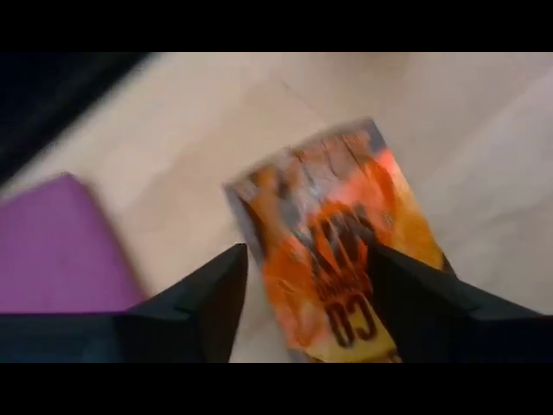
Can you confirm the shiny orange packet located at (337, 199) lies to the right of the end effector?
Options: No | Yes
Yes
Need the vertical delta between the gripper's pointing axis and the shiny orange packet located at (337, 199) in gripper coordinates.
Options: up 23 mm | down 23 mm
up 23 mm
